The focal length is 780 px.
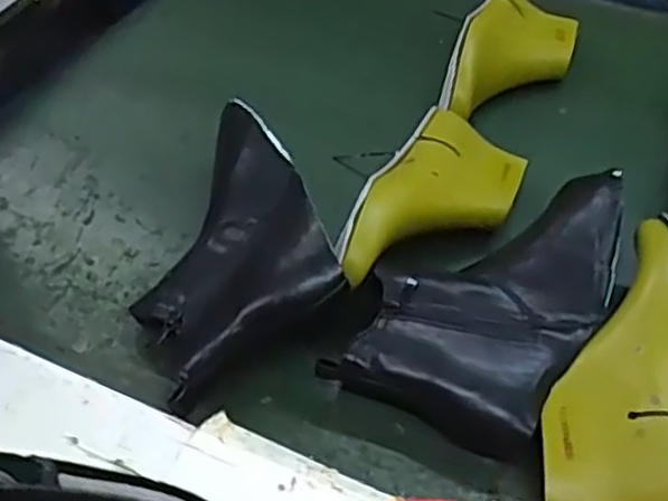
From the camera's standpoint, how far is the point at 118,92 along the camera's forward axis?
81.7 cm

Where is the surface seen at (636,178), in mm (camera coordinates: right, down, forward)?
(287, -69, 754)

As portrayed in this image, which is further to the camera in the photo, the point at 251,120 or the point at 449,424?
the point at 251,120

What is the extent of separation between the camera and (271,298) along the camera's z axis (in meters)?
0.542

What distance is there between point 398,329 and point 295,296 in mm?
80

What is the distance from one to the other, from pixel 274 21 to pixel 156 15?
0.142 meters

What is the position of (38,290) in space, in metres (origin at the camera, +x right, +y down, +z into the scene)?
(-0.239, 0.032, 0.628)

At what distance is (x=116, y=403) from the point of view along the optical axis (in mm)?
514

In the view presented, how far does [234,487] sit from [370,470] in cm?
10.2

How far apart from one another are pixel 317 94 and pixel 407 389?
40.5cm

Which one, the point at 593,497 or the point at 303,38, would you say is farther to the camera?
the point at 303,38

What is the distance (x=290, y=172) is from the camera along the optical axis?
0.608 meters

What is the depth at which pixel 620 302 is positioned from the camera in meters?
0.583

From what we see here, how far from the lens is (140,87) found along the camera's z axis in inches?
32.42

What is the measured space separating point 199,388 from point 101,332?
115mm

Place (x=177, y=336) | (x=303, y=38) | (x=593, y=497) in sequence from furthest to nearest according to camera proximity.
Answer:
(x=303, y=38), (x=177, y=336), (x=593, y=497)

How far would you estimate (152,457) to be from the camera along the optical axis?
1.611 ft

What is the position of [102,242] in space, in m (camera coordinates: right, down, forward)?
(-0.199, -0.007, 0.667)

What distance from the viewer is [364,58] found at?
0.887m

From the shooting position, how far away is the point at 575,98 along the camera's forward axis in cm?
83.8

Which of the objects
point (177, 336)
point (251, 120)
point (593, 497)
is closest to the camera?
point (593, 497)

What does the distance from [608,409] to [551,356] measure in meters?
0.052

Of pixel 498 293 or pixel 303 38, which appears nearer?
pixel 498 293
